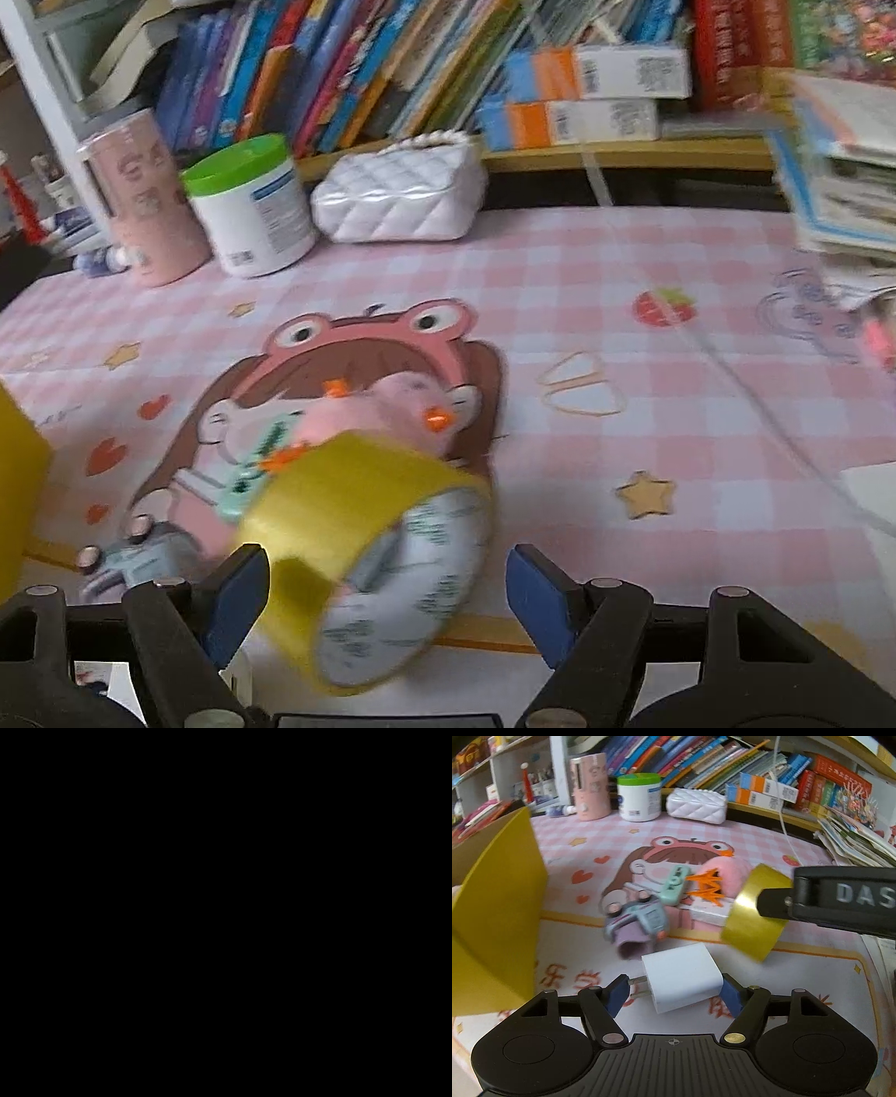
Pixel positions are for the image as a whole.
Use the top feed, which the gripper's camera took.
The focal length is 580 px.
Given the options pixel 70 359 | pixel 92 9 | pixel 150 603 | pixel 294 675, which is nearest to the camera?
pixel 150 603

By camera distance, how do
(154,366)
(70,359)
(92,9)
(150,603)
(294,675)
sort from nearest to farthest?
(150,603), (294,675), (154,366), (70,359), (92,9)

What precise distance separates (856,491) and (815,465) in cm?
2.4

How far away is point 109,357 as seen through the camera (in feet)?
1.390

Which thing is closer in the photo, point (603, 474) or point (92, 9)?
point (603, 474)

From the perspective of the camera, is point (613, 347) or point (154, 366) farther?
point (154, 366)

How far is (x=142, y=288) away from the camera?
1.685ft

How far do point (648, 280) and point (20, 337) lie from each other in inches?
24.54

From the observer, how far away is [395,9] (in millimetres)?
451

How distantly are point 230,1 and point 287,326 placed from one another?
1.243ft

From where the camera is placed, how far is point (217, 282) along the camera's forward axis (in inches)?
18.77

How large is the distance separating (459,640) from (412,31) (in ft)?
1.600

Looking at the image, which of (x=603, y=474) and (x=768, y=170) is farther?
(x=768, y=170)

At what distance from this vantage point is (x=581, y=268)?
37.9cm

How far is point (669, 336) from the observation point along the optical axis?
312mm

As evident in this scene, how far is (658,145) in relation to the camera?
0.429 metres

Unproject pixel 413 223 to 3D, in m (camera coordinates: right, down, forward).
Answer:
(-0.024, -0.103, 0.421)

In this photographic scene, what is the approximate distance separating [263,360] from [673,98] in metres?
0.392

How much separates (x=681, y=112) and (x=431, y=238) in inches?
9.79

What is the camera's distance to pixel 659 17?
1.343 feet

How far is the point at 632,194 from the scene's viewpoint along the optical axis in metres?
0.453

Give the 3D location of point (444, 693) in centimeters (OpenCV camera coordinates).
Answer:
(0.1, 11.7, 18.5)

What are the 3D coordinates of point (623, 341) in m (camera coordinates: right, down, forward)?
(0.098, -0.013, 0.315)
